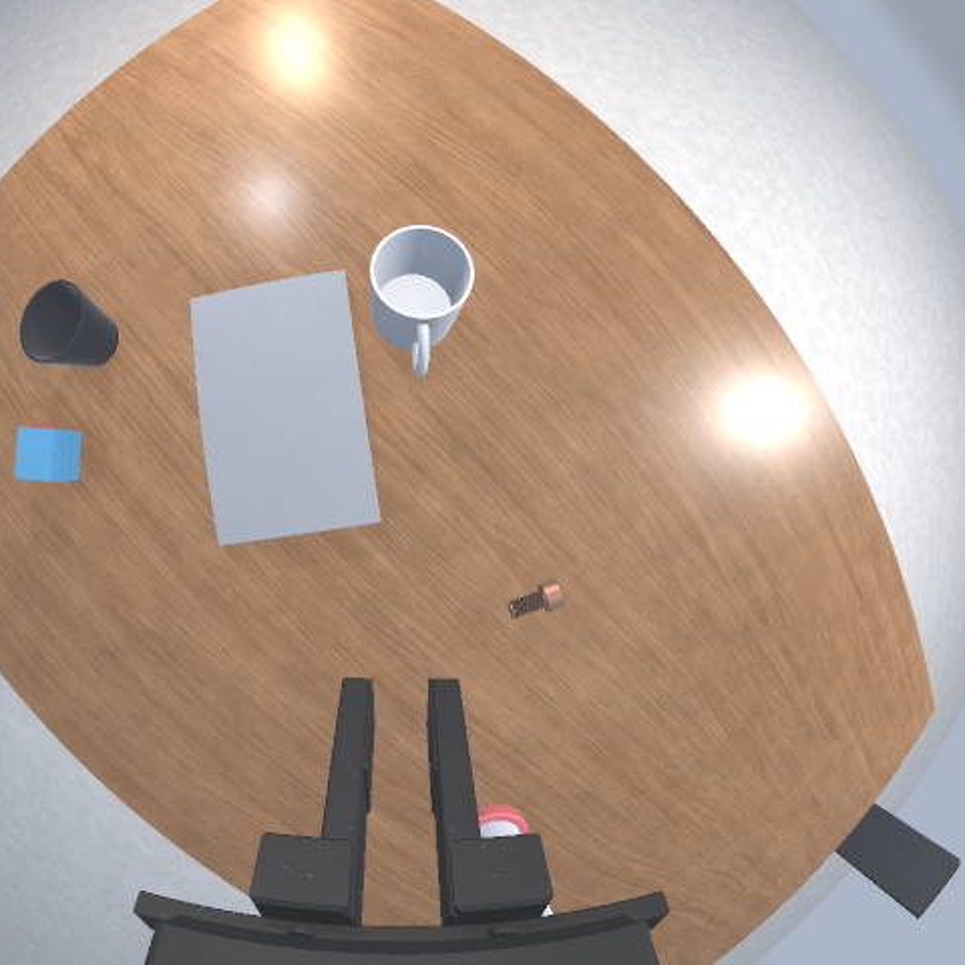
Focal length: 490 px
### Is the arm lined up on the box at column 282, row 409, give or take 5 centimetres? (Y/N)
N

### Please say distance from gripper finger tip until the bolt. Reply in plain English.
Something like 37.5 centimetres.

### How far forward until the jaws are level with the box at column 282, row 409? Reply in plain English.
35.1 centimetres or so.

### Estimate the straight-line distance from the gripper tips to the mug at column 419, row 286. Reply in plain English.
The gap is 43.4 centimetres.

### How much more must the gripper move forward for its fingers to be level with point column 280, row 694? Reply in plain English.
28.0 centimetres along the approach axis.

